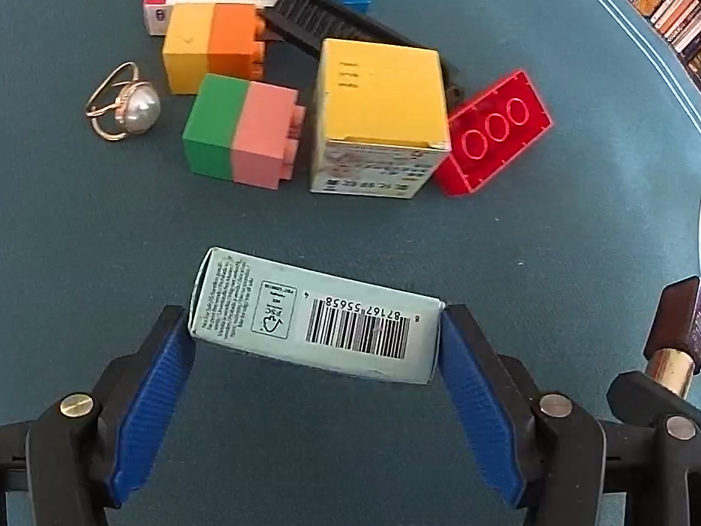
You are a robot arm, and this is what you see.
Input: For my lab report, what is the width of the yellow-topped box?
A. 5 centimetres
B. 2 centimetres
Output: A.
